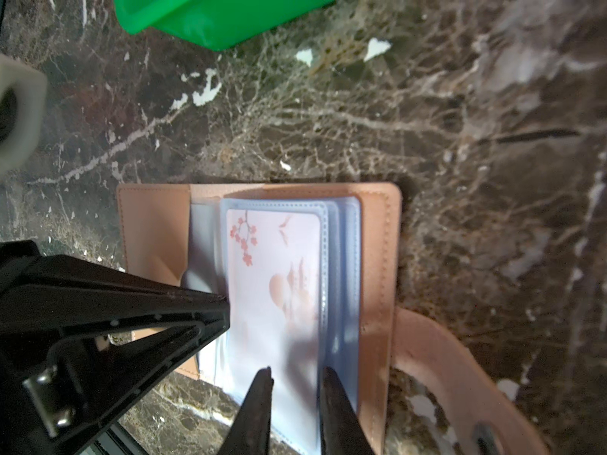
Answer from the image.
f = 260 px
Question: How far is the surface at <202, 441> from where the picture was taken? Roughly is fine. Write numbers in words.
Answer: Sixteen centimetres.

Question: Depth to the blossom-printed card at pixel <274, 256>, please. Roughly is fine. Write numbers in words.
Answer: Ten centimetres.

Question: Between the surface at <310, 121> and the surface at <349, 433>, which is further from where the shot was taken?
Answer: The surface at <310, 121>.

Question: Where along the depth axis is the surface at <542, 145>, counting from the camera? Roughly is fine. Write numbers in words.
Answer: Seven centimetres.

